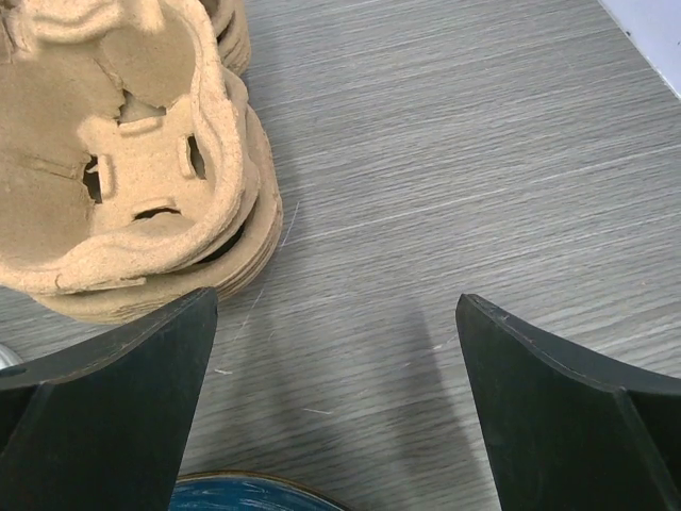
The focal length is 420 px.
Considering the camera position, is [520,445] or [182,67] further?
[182,67]

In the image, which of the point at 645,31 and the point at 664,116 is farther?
the point at 645,31

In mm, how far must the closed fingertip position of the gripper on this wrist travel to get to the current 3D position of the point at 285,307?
59

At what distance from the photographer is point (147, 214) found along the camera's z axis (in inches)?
6.93

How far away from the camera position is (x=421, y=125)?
0.248 meters

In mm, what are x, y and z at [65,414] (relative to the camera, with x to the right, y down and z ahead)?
(-47, 27, 70)

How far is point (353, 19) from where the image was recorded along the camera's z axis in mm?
297

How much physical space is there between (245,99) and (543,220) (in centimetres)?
15.8

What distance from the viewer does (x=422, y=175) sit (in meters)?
0.232

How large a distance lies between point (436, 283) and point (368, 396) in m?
0.063

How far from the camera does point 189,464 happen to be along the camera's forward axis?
174mm

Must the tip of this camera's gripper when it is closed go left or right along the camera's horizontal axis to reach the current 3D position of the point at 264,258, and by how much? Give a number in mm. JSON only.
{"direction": "left", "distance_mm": 27}

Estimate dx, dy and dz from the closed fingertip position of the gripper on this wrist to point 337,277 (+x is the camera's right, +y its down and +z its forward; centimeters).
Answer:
(0.1, -0.7, 5.8)

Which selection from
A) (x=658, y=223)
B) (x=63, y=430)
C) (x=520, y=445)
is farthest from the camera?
(x=658, y=223)

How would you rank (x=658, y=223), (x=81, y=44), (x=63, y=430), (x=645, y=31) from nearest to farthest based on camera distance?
(x=63, y=430)
(x=81, y=44)
(x=658, y=223)
(x=645, y=31)

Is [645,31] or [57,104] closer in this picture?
[57,104]

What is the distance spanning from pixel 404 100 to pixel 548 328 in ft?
0.514

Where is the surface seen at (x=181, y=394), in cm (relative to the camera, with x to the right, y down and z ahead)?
(-4.6, 4.0, 11.9)

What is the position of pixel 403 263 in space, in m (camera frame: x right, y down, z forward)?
(0.031, 0.004, 0.209)

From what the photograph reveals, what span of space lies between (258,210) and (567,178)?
172 millimetres

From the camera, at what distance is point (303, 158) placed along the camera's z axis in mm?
241

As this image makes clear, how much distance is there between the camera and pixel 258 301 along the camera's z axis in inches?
8.08

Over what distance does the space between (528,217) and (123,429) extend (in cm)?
20.0

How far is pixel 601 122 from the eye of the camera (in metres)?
0.241

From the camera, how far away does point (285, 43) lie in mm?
285

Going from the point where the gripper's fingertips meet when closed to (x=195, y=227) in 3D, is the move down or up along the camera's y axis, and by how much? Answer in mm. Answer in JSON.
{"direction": "up", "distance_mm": 27}

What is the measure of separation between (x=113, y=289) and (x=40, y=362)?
0.208 ft
